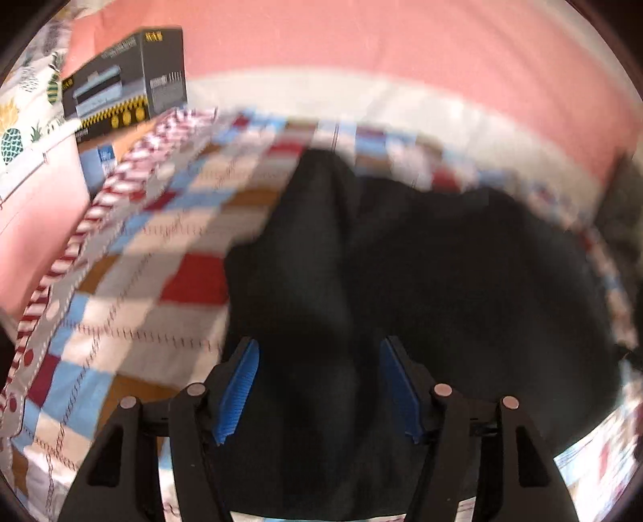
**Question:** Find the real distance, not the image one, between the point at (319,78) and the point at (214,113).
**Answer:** 26.9 cm

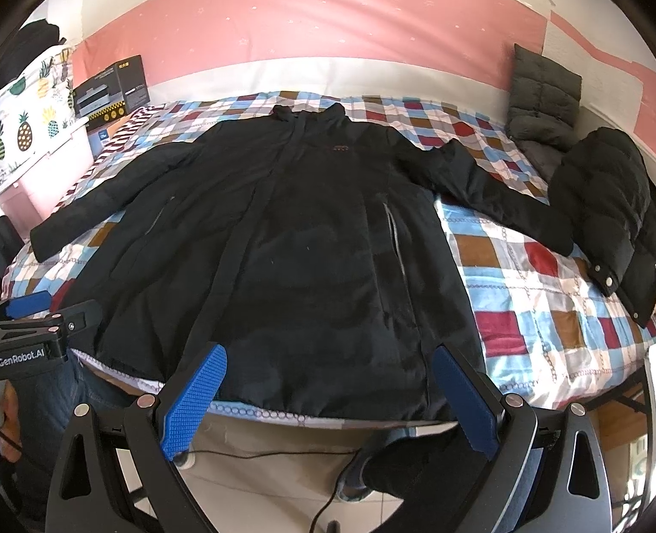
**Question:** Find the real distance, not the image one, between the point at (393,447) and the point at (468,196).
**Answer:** 47.0 cm

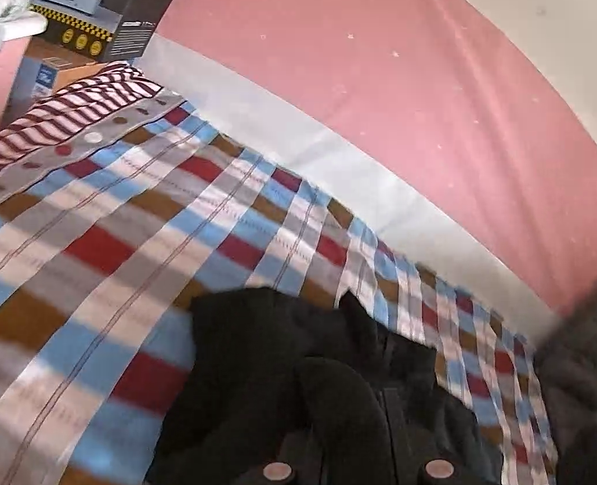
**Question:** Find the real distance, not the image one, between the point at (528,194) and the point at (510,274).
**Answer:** 26.0 cm

